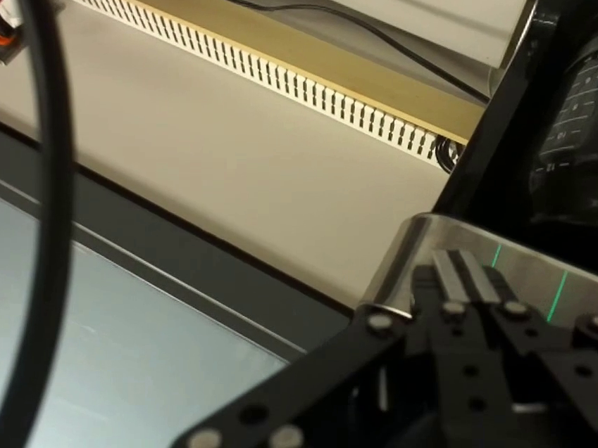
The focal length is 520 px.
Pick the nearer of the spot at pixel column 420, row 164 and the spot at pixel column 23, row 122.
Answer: The spot at pixel column 420, row 164.
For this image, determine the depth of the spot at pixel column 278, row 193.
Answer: 0.642 m.
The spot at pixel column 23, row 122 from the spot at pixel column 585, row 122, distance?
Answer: 0.699 m.
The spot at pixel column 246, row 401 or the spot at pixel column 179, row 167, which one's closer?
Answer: The spot at pixel column 246, row 401.
